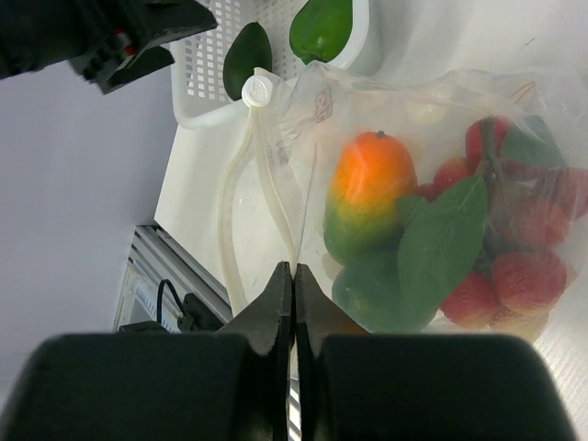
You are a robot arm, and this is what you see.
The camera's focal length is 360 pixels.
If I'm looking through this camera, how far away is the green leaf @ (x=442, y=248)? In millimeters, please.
Its depth is about 203 mm.

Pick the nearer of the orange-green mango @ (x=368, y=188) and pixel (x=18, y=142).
The orange-green mango @ (x=368, y=188) is nearer the lens.

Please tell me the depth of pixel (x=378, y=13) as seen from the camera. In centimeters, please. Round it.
It's roughly 38 cm from the lens.

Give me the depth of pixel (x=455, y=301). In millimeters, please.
Maybe 219 mm.

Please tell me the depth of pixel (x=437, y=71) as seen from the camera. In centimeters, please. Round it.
The camera is 34 cm from pixel (x=437, y=71).

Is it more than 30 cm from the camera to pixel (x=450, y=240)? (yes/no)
No

